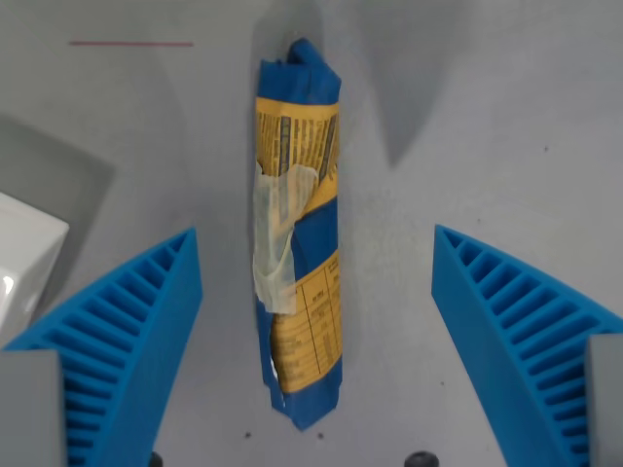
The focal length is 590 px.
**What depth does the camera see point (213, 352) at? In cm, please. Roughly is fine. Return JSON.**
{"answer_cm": 28}

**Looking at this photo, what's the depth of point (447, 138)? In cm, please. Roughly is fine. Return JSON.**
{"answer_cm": 23}

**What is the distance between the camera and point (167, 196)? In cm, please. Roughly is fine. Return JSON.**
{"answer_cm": 24}

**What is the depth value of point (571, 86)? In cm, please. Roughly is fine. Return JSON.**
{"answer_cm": 23}

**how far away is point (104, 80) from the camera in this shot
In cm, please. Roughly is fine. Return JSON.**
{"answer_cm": 22}

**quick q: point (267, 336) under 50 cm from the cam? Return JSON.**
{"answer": true}

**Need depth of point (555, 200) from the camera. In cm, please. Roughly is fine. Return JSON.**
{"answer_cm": 25}

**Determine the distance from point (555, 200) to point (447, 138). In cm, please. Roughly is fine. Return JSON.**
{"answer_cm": 5}

